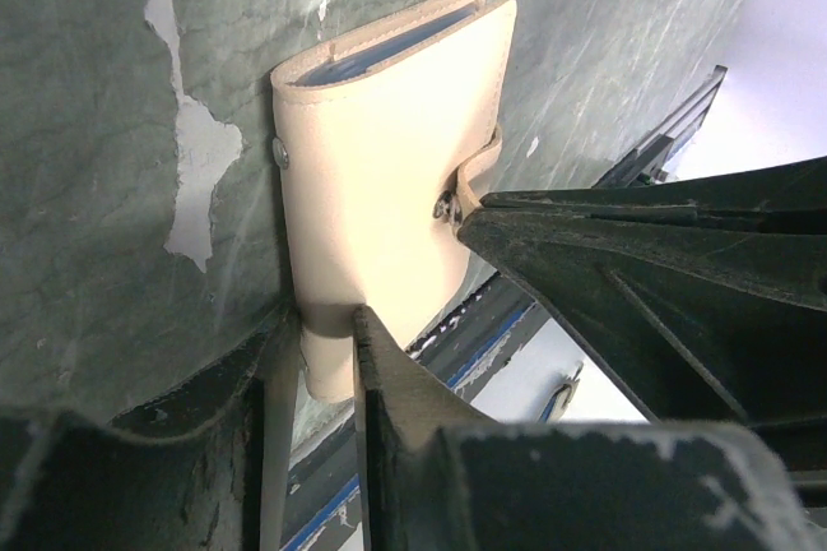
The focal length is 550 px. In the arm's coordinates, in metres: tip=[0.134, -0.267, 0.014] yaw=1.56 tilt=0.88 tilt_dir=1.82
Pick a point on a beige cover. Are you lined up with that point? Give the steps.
Beige cover: pixel (381, 130)
Spot straight below the gripper: (325, 312)
Gap right in the picture: about 0.010 m
Gap up in the picture: about 0.053 m
Picture right, in the arm's axes = (cos(yaw), sin(yaw)) = (cos(1.56), sin(1.56)) = (0.011, 1.000)
Picture up, in the arm's axes = (-sin(yaw), cos(yaw)) = (-1.000, 0.011)
Move = gap right * picture right + gap up * picture up = 0.010 * (0.011, 1.000) + 0.053 * (-1.000, 0.011) = (-0.053, 0.011) m
Target = tip + move = (0.134, -0.267) + (-0.053, 0.011) = (0.081, -0.256) m
Length of the move = sqrt((-0.053)^2 + 0.011^2) = 0.054 m
Lined up (within 0.02 m)? 0.054 >= 0.02, so no
